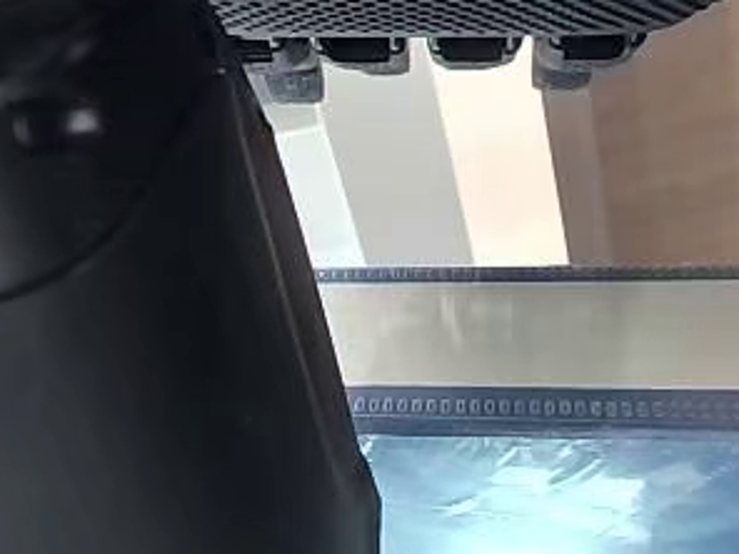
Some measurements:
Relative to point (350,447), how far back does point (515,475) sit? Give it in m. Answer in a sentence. Seen from the camera, point (515,475) lies further off than point (350,447) by about 0.03 meters.
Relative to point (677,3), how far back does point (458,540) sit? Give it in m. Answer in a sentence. Seen from the camera, point (458,540) lies further off than point (677,3) by about 0.06 meters.
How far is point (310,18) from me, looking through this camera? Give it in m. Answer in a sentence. In this image, the depth of point (310,18) is roughly 0.08 meters.
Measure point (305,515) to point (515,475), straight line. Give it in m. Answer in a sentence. A string stretched from point (305,515) to point (515,475) would measure 0.06 meters.
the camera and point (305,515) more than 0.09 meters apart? No
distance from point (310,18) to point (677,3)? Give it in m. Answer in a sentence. The direct distance between point (310,18) and point (677,3) works out to 0.04 meters.
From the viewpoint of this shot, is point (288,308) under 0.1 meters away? Yes
